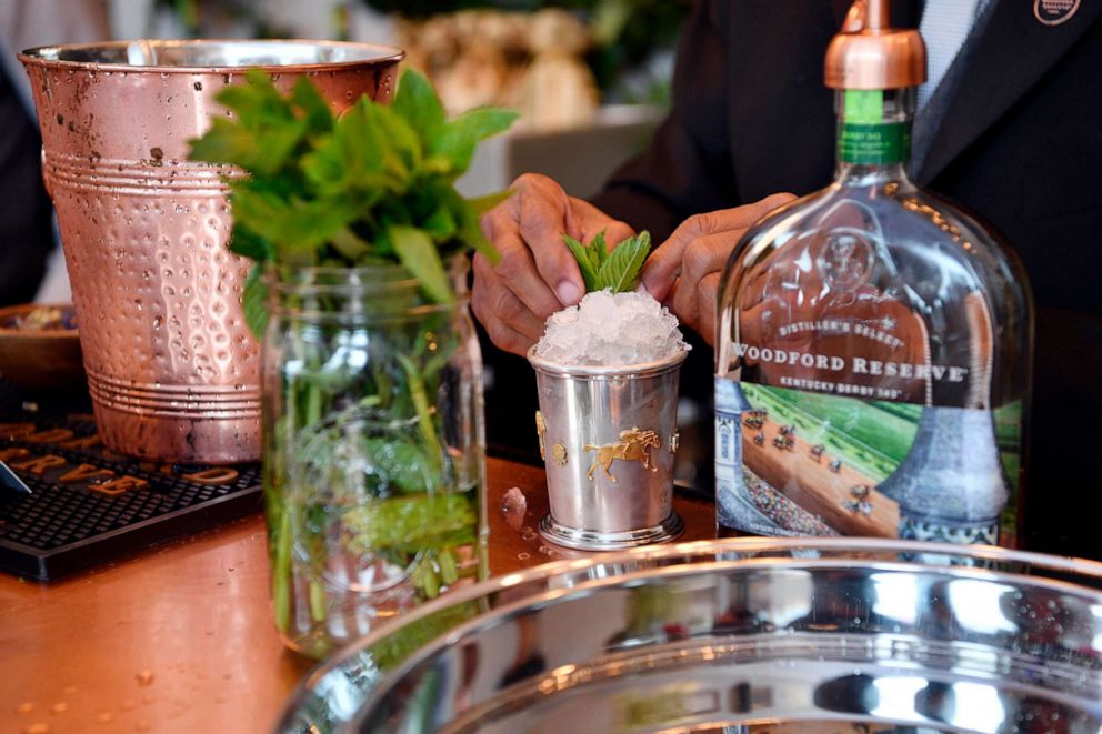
the glass jar at <370, 451> major axis length ... 6 inches
width across the copper ice bucket ... 8 inches
gripper opening for the silver julep cup ... 3 inches
